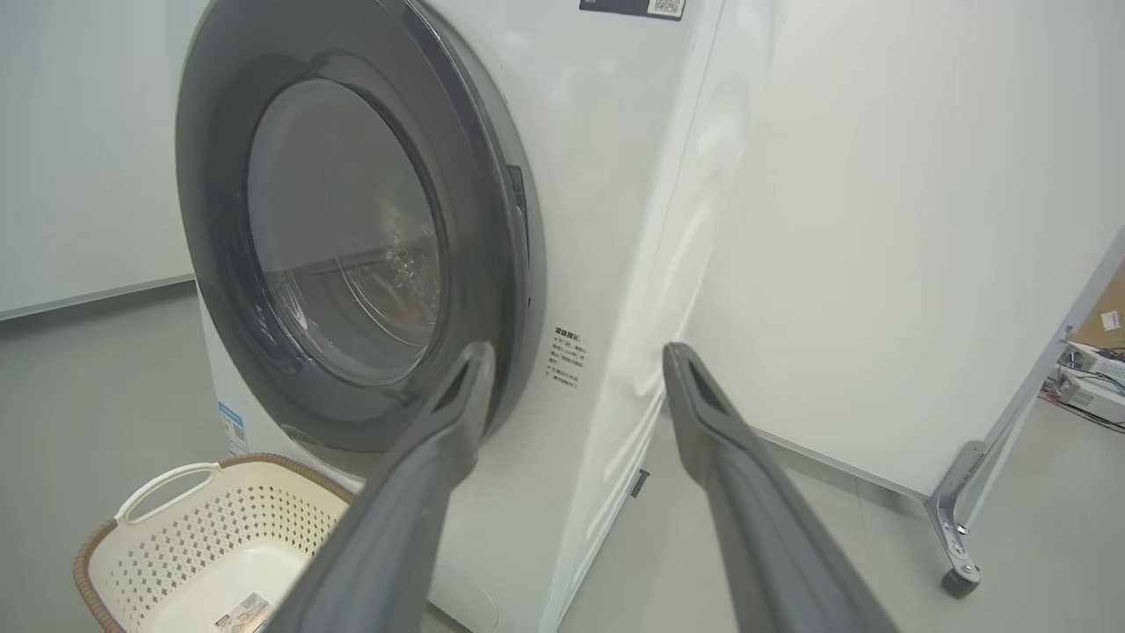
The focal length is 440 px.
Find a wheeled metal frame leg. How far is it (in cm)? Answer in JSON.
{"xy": [962, 577], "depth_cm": 66.8}
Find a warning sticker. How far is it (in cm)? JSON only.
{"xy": [568, 352], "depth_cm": 31.5}
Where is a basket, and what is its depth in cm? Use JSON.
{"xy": [185, 568], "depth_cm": 49.0}
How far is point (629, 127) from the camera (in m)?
0.249
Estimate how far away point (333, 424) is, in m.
0.433
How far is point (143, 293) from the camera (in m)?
1.071
